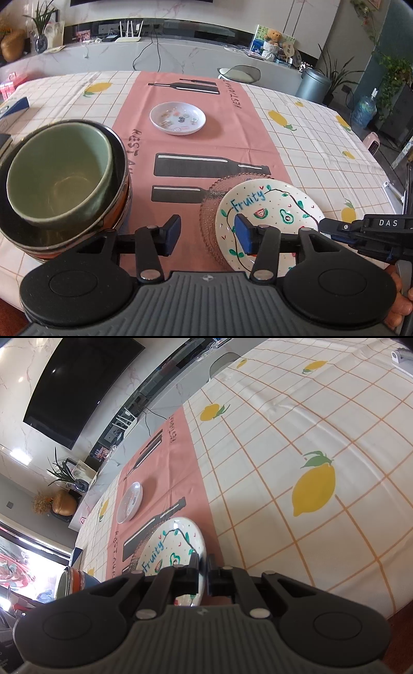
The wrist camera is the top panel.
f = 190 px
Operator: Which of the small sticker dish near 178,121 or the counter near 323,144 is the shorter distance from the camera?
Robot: The small sticker dish sits closer.
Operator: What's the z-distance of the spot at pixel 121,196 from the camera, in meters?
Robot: I'd say 0.116 meters.
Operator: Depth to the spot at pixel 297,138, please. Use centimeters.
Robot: Around 38.2 centimeters.
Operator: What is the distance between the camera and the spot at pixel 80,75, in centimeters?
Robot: Maybe 41.4 centimeters.
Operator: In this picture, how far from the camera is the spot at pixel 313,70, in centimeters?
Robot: Somewhere near 126.5 centimeters.
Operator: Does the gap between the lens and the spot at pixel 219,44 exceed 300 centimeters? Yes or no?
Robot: No.
